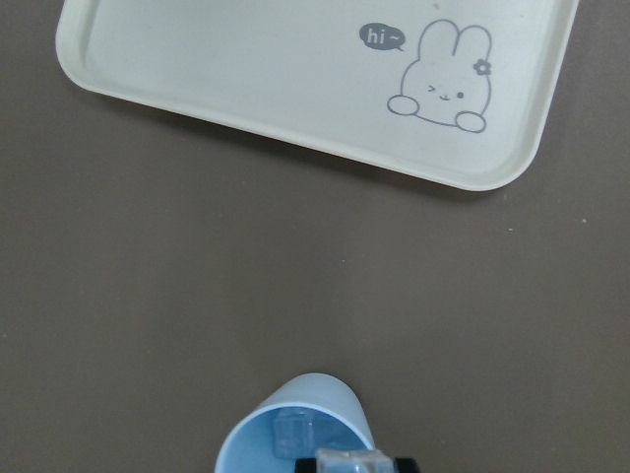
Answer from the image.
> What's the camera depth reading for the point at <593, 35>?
approx. 262mm
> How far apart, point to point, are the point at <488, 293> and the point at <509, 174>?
approx. 69mm
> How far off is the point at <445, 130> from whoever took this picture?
approx. 268mm
